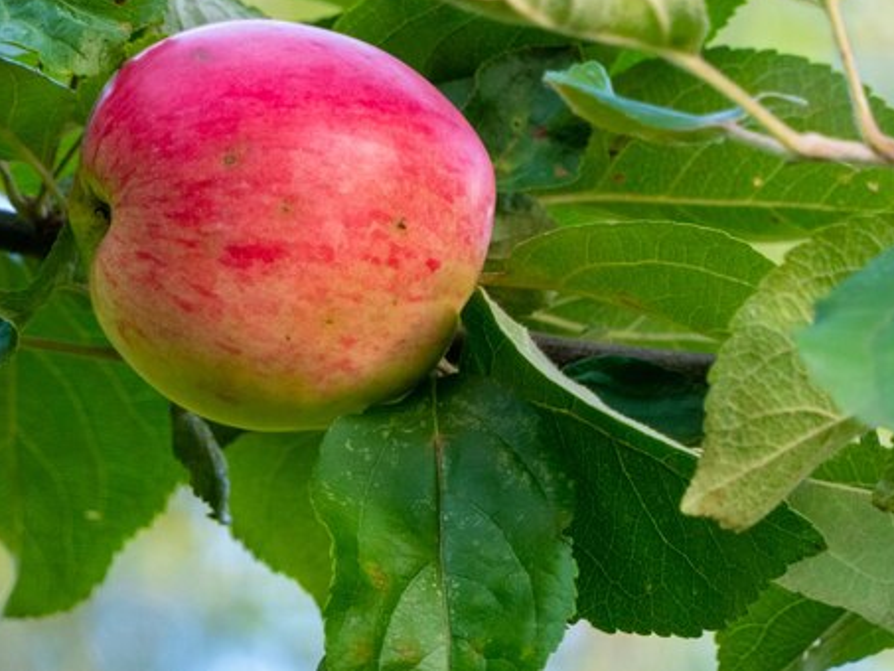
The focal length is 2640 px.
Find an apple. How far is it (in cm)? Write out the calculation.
Pixel: (279, 222)
Edge pixels: (89, 127), (456, 312)
Size in the image = √((456 - 89)² + (312 - 127)²) = 411 px
Actual size ≈ 6.5 cm
Distance = focal length · actual size / size in the image = 2640 · 6.5 / 411 = 41.8 cm
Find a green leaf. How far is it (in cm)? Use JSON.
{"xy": [735, 164], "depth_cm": 49.4}
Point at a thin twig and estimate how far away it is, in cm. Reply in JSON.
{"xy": [814, 139], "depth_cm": 38.8}
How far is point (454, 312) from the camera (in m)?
0.427
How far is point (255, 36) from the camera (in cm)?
42.8
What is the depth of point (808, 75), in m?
0.490
